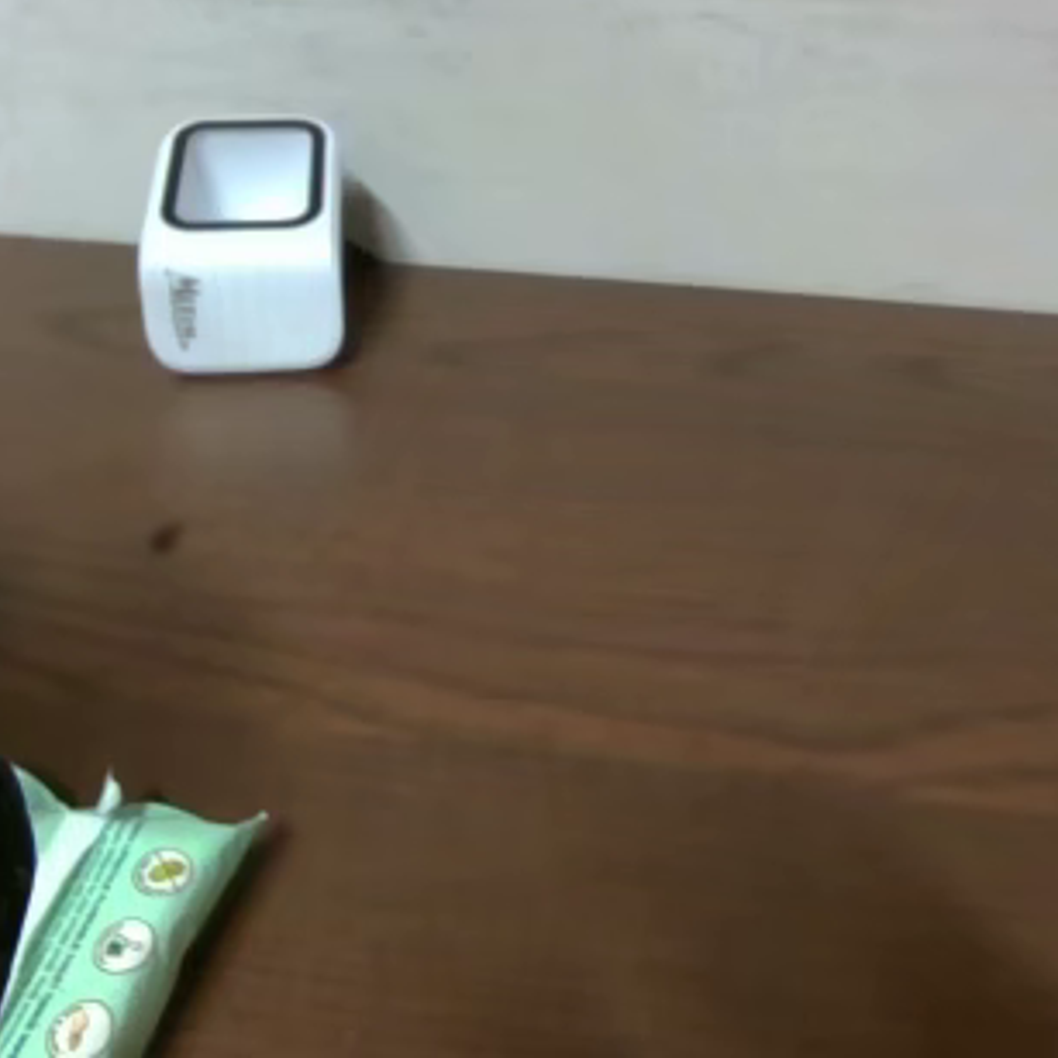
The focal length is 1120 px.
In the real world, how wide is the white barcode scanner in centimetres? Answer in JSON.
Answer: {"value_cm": 8.8}
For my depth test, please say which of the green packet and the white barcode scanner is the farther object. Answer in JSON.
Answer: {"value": "white barcode scanner"}
